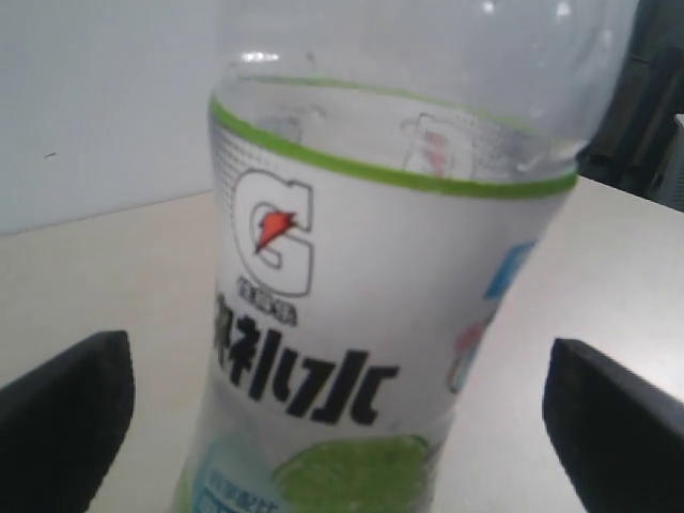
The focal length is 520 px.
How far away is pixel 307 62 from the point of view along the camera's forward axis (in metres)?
0.40

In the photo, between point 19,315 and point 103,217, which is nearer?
point 19,315

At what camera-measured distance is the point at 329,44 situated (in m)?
0.40

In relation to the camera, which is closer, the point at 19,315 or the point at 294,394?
the point at 294,394

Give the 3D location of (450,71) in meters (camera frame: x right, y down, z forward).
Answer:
(0.117, -0.172, 0.561)

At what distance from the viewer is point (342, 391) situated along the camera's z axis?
0.09 metres

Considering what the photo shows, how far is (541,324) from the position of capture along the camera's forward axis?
29.5cm

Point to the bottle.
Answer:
[362,321]

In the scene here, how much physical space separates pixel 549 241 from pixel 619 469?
345 millimetres

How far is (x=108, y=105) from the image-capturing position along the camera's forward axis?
28.9 cm

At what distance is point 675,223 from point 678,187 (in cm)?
30.7

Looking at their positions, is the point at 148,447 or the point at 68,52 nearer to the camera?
the point at 148,447

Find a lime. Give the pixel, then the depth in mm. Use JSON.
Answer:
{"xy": [354, 476], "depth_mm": 100}

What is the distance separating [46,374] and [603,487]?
0.10 meters

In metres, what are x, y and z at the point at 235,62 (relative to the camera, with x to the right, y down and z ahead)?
(-0.067, -0.110, 0.341)

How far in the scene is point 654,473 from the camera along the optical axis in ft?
0.27

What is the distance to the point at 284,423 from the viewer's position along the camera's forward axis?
9.8 cm

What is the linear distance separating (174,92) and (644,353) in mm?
307

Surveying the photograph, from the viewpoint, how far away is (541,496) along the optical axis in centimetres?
18.6
